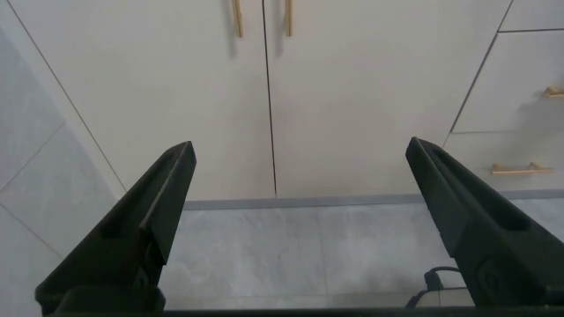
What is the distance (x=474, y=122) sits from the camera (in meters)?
0.617

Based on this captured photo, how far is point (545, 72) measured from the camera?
1.766 ft

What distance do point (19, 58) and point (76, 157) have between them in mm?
208

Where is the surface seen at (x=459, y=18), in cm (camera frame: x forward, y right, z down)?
(46.9, 30.3, -24.1)

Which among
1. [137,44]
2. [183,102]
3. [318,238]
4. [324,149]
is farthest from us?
[318,238]

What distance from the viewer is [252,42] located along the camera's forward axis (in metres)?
0.493

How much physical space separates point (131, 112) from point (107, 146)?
126mm

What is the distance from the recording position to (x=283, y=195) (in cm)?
78.0

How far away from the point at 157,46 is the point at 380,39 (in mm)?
388

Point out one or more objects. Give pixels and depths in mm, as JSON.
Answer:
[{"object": "double cabinet doors", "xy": [268, 97], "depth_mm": 570}, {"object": "grey floor", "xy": [300, 246], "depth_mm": 790}]

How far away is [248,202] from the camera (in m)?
0.857

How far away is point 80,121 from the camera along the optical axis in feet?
1.966

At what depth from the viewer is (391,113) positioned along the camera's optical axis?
0.599 m

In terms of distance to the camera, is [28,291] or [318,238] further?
[318,238]

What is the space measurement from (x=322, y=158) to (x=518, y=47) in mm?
425

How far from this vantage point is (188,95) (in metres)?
0.563

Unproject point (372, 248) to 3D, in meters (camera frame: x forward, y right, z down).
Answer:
(0.783, 0.257, 0.237)
